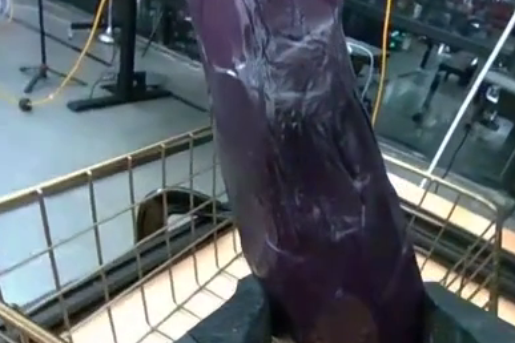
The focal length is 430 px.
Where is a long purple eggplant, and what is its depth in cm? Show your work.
Position in the image: (313, 209)
Opposite edges: (240, 234), (396, 192)
Apparent size = √((396 − 240)² + (234 − 192)²) = 162 px
Actual size ≈ 3.5 cm
Depth = focal length × actual size ÷ apparent size = 430 × 3.5 ÷ 162 = 9.3 cm
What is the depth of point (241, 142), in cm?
8.8
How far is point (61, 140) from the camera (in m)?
2.08
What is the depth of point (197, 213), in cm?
39.2
